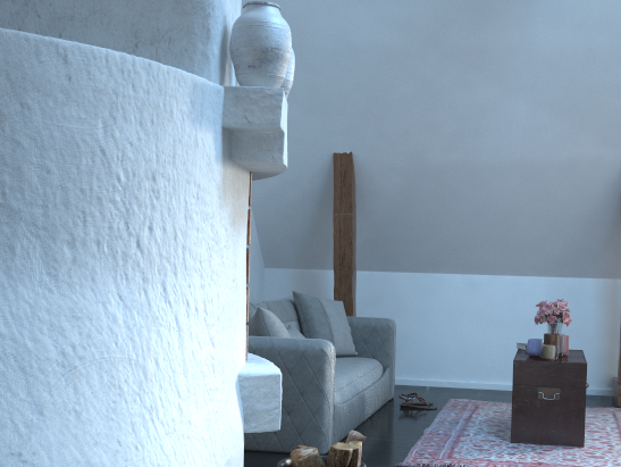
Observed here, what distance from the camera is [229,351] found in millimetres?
3313

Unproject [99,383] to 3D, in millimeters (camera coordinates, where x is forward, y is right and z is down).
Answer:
(2524, -526, 375)

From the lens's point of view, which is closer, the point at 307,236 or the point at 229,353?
the point at 229,353

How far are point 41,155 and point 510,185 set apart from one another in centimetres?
557

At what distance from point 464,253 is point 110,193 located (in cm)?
576

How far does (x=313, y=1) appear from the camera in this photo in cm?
704

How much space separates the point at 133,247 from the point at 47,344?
16.7 inches

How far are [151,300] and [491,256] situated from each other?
5.68 meters

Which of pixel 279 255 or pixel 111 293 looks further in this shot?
pixel 279 255

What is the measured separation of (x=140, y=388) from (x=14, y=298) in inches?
16.1

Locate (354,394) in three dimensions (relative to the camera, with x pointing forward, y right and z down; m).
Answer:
(6.23, 0.28, 1.01)

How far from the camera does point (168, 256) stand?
2907 millimetres

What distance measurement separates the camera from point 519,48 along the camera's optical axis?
22.8 ft

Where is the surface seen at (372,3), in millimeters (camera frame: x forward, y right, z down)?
(6959, 430, -1560)

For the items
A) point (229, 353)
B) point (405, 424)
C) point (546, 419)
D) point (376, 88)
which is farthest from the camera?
point (376, 88)

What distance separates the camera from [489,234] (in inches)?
315

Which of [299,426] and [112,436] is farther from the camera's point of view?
[299,426]

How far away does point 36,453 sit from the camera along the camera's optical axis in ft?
7.43

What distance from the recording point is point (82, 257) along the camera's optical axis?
8.63 ft

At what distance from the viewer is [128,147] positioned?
277 centimetres

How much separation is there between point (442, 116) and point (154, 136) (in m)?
4.80

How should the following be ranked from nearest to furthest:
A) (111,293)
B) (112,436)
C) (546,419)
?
(112,436) → (111,293) → (546,419)

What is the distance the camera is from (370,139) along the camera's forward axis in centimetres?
766
